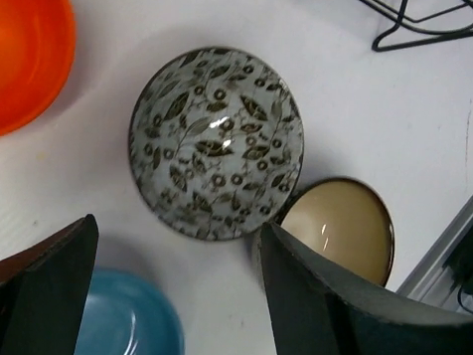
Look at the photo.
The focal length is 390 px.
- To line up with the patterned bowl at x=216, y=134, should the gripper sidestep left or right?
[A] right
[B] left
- A
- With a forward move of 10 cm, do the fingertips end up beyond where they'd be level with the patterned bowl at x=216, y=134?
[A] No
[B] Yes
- A
